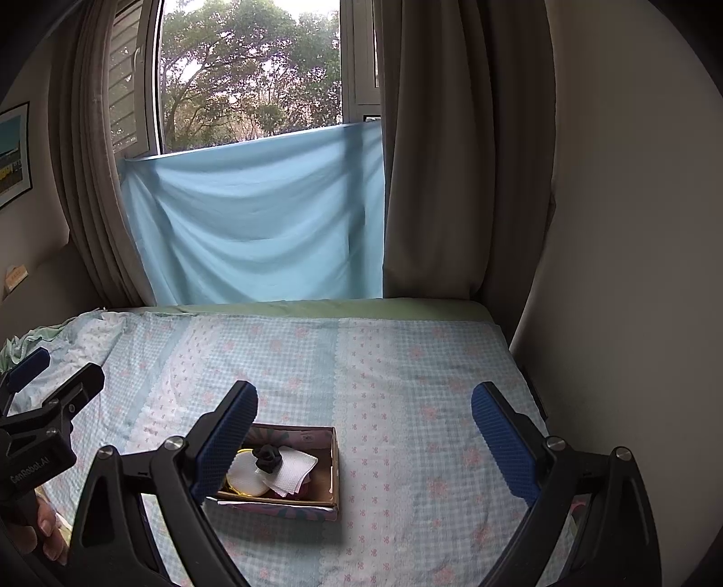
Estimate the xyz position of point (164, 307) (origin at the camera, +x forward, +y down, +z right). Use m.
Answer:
(1.021, -0.005, -0.893)

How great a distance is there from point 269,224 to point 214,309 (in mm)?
415

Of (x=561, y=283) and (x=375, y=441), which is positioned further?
(x=561, y=283)

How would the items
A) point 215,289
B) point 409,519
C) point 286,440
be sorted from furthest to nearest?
point 215,289
point 286,440
point 409,519

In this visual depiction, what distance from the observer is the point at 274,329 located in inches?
35.31

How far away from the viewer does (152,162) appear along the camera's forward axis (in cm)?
85.0

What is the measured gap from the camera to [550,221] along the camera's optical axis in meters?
0.741

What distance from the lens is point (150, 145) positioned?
80.8cm

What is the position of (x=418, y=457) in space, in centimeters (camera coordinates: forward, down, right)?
(55.0, 33.4, 12.6)

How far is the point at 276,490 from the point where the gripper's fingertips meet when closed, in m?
0.489

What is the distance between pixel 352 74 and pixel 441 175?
0.526 meters

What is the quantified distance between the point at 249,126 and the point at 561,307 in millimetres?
1305

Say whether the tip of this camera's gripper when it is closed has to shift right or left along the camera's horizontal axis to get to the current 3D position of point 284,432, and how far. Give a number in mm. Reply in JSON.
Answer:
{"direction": "left", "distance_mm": 165}

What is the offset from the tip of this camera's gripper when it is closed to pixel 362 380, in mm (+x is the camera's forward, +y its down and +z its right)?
(604, 158, 0)

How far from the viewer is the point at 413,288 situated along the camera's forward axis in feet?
3.361

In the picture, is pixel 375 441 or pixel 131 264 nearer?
pixel 375 441

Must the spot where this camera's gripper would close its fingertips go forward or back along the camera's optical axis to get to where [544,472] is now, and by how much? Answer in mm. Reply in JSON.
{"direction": "back", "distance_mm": 67}

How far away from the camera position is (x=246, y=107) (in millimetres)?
805

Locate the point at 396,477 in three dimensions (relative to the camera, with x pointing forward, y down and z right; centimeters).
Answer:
(51.7, 36.5, 7.5)

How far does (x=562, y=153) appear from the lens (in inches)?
23.31

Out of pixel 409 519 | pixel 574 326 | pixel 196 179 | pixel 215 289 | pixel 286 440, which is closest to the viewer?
pixel 409 519

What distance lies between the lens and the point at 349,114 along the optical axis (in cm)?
83.8

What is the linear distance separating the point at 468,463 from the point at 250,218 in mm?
1148

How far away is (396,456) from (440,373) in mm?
273

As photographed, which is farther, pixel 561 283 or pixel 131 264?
pixel 131 264

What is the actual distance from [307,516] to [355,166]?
108.6cm

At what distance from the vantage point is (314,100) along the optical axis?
2.668ft
